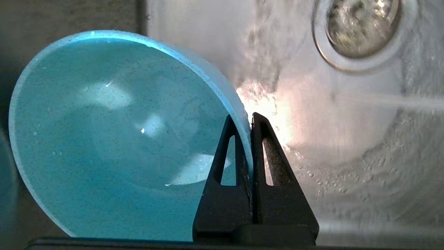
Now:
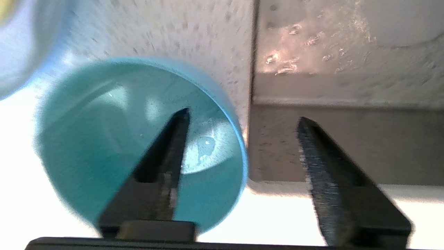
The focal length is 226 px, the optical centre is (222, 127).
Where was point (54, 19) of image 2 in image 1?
out of view
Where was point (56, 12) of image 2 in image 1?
out of view
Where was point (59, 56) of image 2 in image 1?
out of view
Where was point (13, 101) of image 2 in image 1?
out of view
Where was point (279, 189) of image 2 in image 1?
out of view
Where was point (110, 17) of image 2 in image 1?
out of view
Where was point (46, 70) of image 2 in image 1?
out of view
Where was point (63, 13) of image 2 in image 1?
out of view
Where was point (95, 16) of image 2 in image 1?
out of view
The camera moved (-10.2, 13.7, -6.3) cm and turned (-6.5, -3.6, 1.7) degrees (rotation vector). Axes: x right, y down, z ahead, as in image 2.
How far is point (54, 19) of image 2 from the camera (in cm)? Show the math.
Match in image 1: out of view, so can't triangulate
Depth ~ 18.8 cm
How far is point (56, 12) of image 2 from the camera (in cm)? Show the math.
Match in image 1: out of view, so can't triangulate
Depth ~ 18.7 cm
